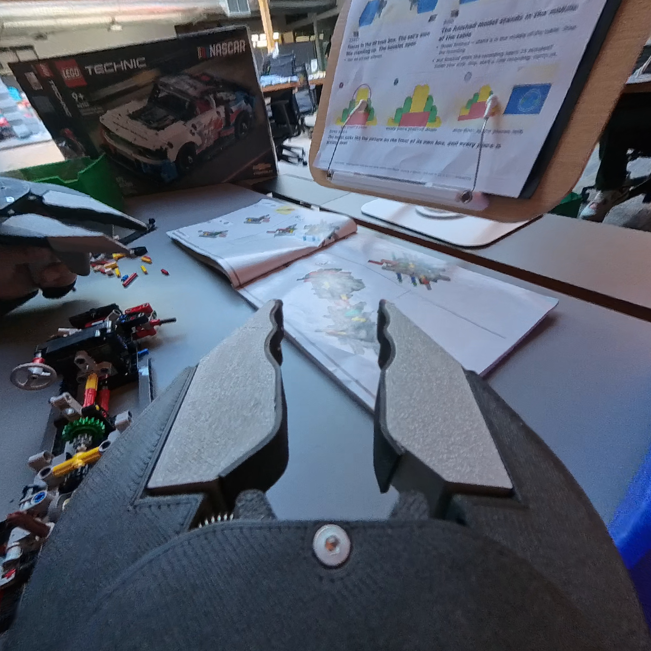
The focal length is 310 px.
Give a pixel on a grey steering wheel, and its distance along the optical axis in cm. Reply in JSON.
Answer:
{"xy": [33, 374], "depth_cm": 21.8}

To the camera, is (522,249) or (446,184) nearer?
(446,184)

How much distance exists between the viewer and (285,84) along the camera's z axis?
2.908m

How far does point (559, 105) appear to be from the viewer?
0.866 feet

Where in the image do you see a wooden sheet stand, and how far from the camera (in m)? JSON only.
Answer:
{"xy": [586, 131], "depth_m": 0.254}

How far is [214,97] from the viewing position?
2.189ft

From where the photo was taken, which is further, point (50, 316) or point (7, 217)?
point (50, 316)

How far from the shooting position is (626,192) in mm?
1665

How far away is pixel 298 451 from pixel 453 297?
20.1 cm

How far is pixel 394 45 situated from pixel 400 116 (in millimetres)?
80

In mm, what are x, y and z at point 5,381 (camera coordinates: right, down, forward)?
(-295, 52, 290)

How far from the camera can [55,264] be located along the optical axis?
0.352 m

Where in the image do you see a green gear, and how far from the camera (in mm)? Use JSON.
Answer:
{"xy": [83, 428], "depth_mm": 199}

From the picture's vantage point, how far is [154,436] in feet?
0.235

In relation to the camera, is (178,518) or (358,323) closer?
(178,518)

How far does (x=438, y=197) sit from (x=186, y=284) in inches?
12.18

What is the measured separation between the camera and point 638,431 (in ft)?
0.586

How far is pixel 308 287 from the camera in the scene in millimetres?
334

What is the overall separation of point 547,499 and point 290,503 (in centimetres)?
14.7

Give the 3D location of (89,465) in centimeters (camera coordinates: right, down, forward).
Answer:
(-14.1, 8.5, 18.6)
